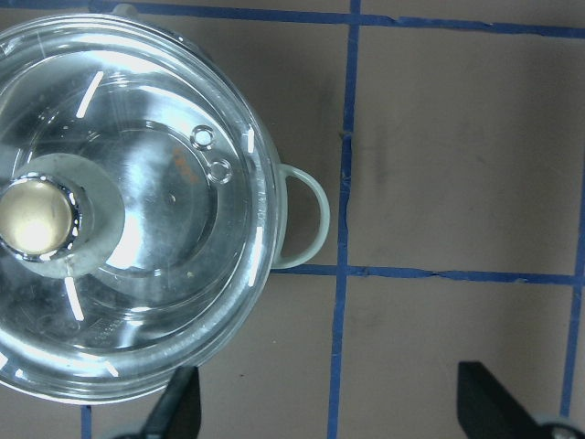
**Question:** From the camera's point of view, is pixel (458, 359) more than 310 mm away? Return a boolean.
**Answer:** True

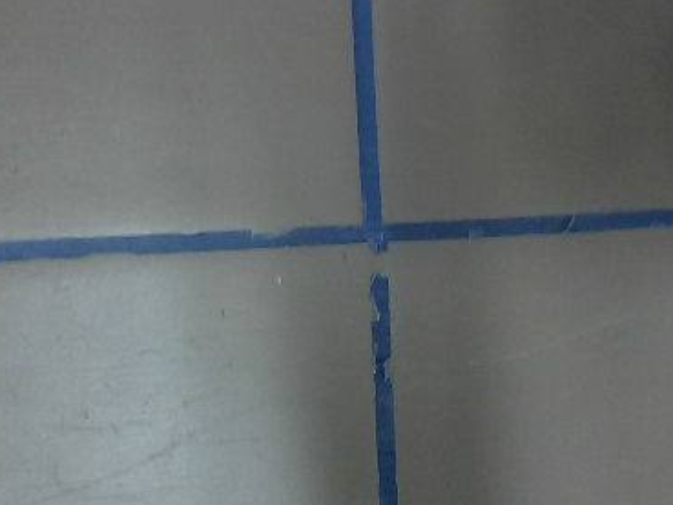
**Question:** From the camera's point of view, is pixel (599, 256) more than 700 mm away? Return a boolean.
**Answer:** False

